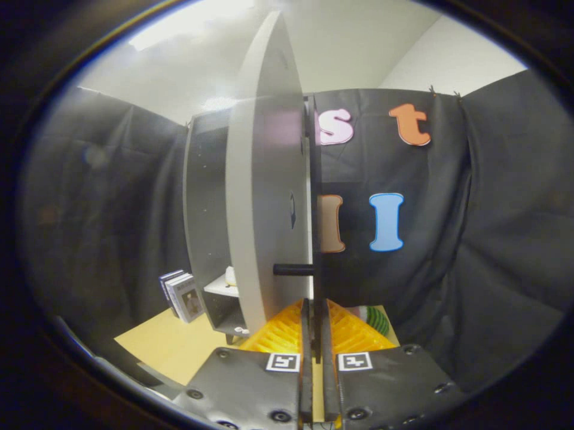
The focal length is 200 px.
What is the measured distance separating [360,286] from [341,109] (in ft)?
2.44

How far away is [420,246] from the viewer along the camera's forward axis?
57.0cm

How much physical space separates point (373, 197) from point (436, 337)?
26.45 inches

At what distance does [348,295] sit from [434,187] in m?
0.56

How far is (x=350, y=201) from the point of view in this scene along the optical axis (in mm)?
613

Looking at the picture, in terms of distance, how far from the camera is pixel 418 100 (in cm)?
52.9

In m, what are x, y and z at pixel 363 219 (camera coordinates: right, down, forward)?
(0.251, 0.016, 0.608)

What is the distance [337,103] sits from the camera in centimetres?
60.2

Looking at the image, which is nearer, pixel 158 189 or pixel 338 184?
pixel 338 184

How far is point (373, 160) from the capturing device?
1.944 feet

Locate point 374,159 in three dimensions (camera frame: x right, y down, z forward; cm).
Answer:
(28.9, -22.0, 59.2)

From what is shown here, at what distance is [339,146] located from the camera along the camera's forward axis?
611mm

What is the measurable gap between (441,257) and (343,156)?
571 millimetres

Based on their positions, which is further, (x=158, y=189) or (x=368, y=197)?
(x=158, y=189)

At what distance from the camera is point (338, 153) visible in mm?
613

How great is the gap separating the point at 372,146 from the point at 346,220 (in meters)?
0.31

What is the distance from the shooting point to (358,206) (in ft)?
2.00

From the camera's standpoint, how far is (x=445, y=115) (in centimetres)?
49.1

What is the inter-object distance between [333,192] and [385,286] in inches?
17.13

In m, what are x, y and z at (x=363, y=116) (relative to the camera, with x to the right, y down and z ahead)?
(0.259, -0.418, 0.587)

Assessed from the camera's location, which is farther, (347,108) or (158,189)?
(158,189)
